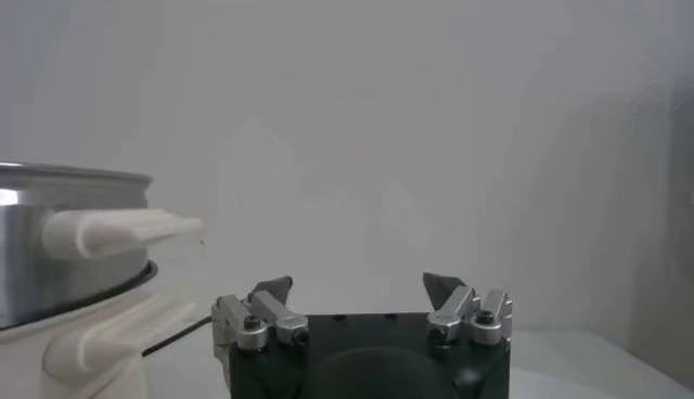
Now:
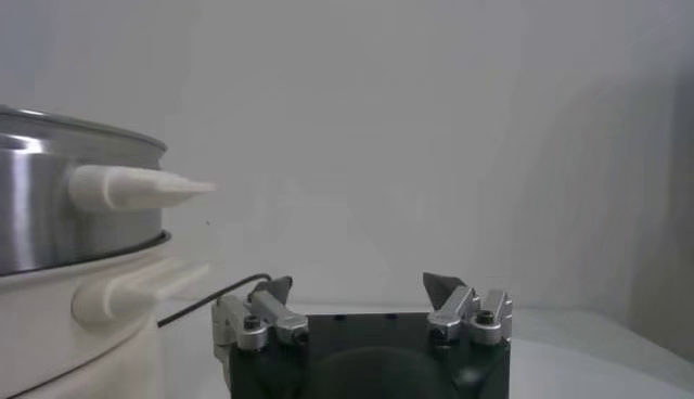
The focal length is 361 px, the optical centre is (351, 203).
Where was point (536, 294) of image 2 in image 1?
[533, 314]
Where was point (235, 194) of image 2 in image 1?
[229, 214]
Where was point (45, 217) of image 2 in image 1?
[16, 270]
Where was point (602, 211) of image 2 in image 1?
[599, 230]
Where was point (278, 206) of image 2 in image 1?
[272, 226]
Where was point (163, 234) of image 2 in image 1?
[149, 267]
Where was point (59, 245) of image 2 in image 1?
[34, 297]
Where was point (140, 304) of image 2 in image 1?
[118, 354]
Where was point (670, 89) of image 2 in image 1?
[665, 108]
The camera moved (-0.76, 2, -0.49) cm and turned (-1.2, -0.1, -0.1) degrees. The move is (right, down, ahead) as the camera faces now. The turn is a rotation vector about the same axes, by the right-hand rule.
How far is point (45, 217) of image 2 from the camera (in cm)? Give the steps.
In image 1: (16, 270)
Lens distortion: small
Corrected for the turn = (16, 270) rotated by (1.2, 0.1, 0.1) degrees = (18, 262)
Shift in y = 262 - 217 = 45 px
Pixels from centre = 262 - 203 = 59 px
Depth = (focal length * move down - pixels from centre * move ahead) / shift = (361 * 2 - 59 * (-0.49)) / 45 = (722 - (-28.91)) / 45 = 750.91 / 45 = 16.7 cm
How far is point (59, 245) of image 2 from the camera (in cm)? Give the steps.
In image 1: (34, 297)
Lens distortion: small
Corrected for the turn = (34, 297) rotated by (1.2, 0.1, 0.1) degrees = (37, 288)
Shift in y = 288 - 245 = 43 px
Pixels from centre = 288 - 203 = 85 px
Depth = (focal length * move down - pixels from centre * move ahead) / shift = (361 * 2 - 85 * (-0.49)) / 43 = (722 - (-41.65)) / 43 = 763.65 / 43 = 17.8 cm
